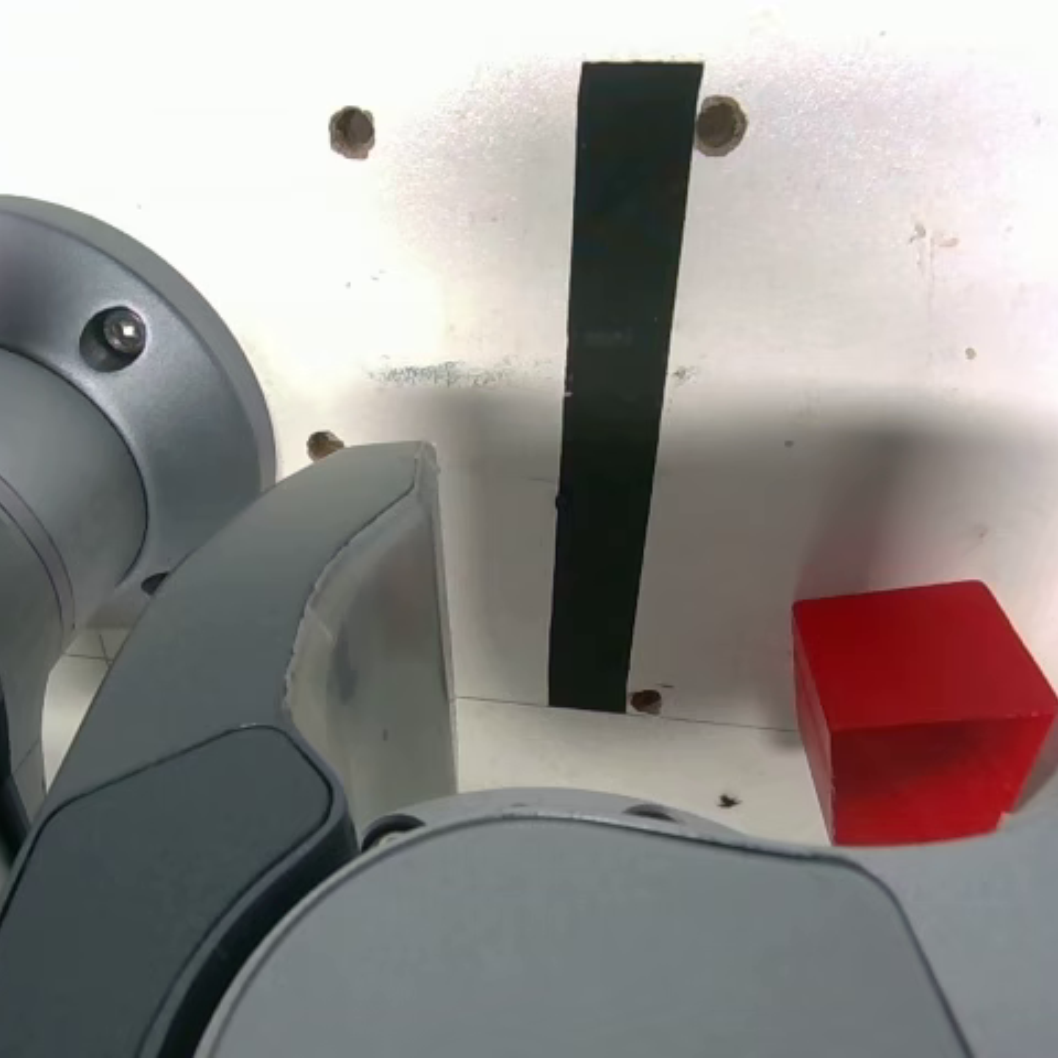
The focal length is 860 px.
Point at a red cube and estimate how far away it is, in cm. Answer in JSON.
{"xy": [920, 708], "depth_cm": 16.4}
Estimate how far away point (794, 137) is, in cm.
14.5
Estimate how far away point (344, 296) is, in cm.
17.4
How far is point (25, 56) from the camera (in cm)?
15.8
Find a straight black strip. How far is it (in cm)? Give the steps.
Position in the image: (620, 375)
Edge pixels: (566, 377), (664, 389)
Size in the image = sqrt((664 - 566)^2 + (389 - 377)^2) = 99 px
Actual size: about 2.0 cm
Distance from the camera = focal length * actual size / size in the image = 860 * 2.0 / 99 = 17.4 cm
